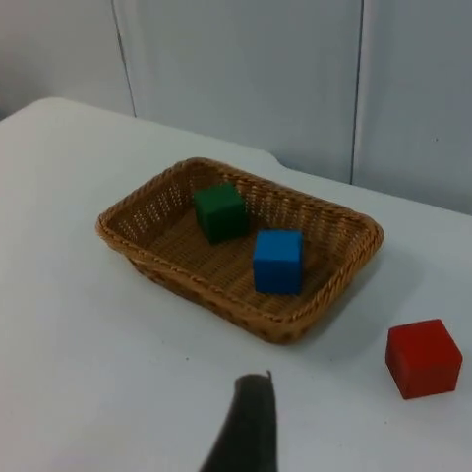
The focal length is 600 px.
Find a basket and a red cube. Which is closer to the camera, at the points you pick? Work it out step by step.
Basket: pixel (206, 285), depth ≈ 60.1 cm
Red cube: pixel (422, 357), depth ≈ 53.1 cm
Compare the depths: 53.1 < 60.1
Answer: red cube
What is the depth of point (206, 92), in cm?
91.2
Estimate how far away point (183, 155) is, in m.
0.93
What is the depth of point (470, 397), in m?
0.55
